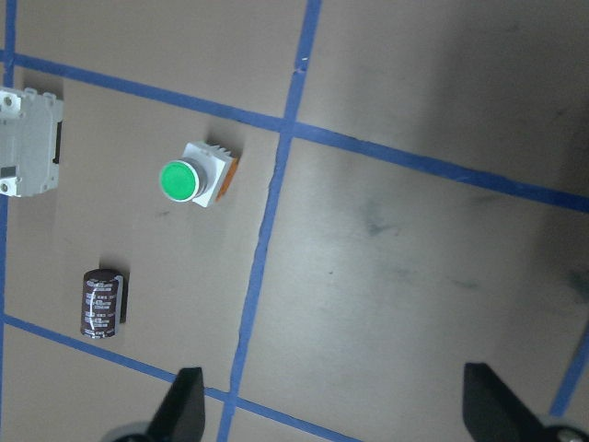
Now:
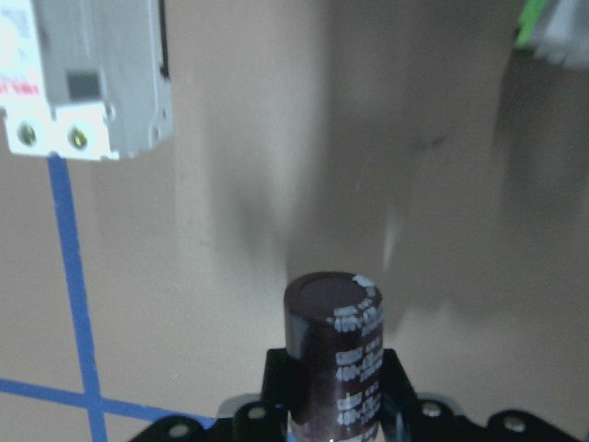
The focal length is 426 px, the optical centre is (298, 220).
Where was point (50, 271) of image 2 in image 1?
out of view
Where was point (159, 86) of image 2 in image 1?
[51, 167]
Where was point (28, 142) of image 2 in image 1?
out of view
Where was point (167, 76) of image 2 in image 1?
[57, 163]
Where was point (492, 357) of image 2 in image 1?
[186, 318]
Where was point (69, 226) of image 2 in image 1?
[4, 219]
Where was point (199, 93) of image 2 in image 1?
[70, 172]
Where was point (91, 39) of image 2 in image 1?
[15, 154]
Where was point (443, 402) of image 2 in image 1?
on the gripper
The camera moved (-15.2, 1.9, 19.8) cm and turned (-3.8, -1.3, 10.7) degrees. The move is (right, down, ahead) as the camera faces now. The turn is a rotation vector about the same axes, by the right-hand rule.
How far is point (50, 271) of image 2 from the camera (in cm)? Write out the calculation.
Match in image 1: out of view, so can't triangulate
Depth ≈ 19.9 cm
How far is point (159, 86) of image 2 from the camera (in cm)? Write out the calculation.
Match in image 1: (51, 167)
Lens distortion: small
Without the rotation = (51, 167) rotated by (3.8, 1.3, -10.7) degrees = (54, 185)
Disparity in x = 54 − 159 = -105 px
Pixels from centre = 54 − 298 = -244 px
Depth = (focal length × move right − pixels from centre × move ahead) ÷ disparity = (426 × (-15.2) − (-244) × 19.8) ÷ (-105) = (-6475.2 − (-4831.2)) ÷ (-105) = -1644 ÷ (-105) = 15.7 cm
